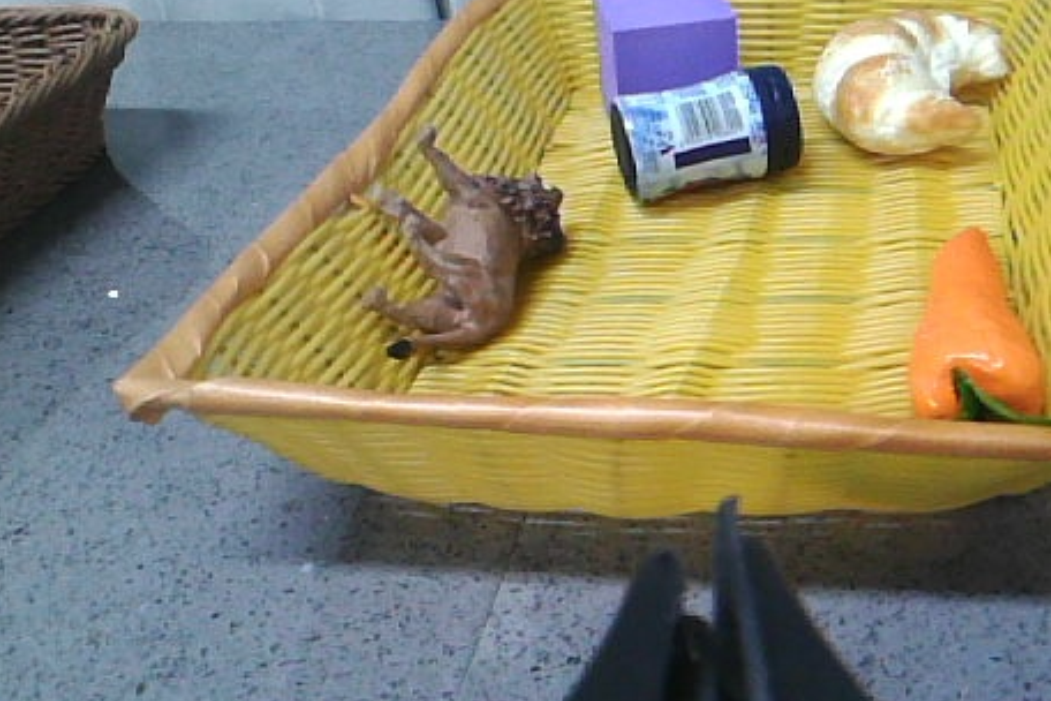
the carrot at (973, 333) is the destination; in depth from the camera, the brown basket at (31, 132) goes closer
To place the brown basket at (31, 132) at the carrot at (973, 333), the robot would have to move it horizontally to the right in the image.
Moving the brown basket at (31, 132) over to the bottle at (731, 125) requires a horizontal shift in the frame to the right.
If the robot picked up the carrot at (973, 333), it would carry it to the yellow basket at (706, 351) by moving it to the left in the frame.
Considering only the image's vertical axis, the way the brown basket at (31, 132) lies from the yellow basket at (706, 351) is up.
